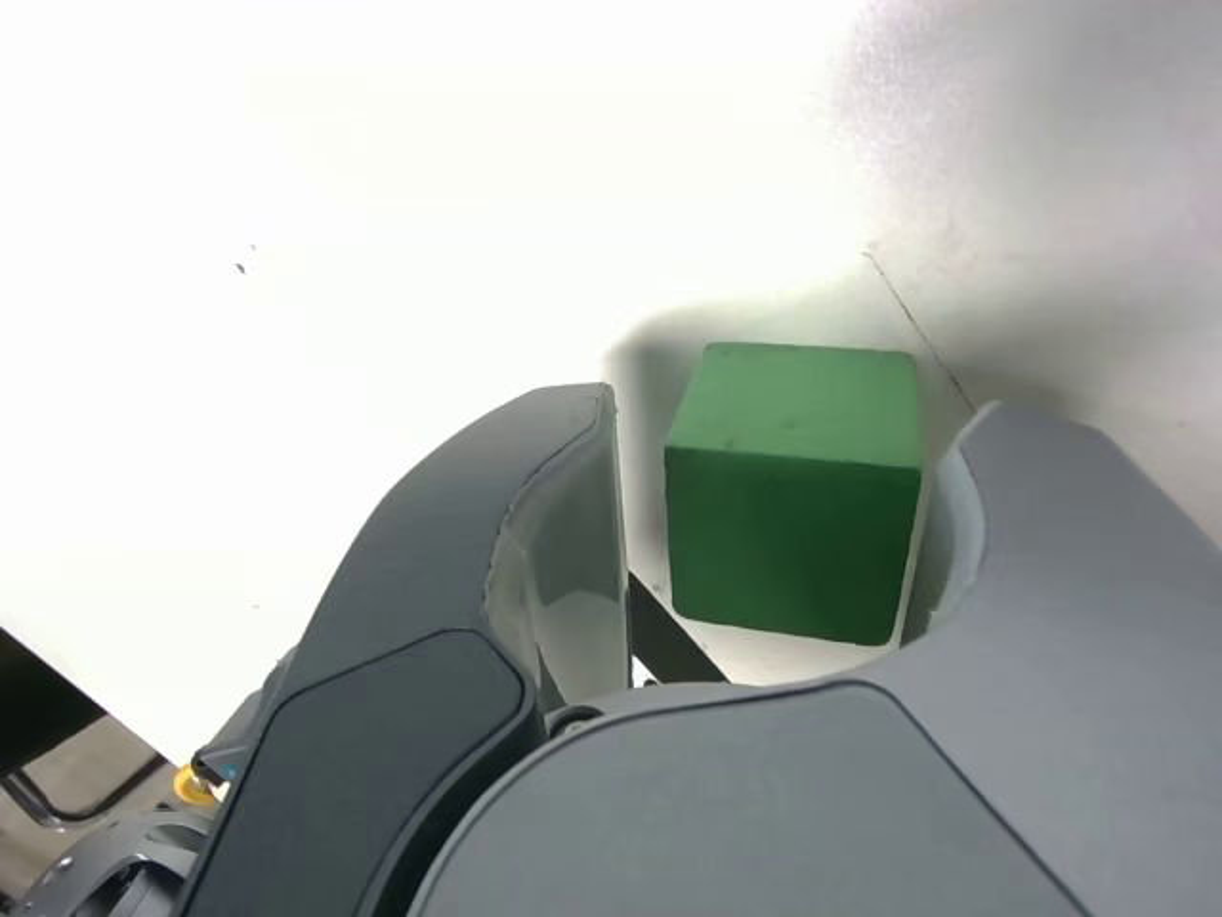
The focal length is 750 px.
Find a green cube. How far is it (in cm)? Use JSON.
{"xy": [793, 537], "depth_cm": 12.4}
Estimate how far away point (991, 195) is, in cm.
12.3
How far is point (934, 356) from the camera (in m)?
0.141
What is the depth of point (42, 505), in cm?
26.6
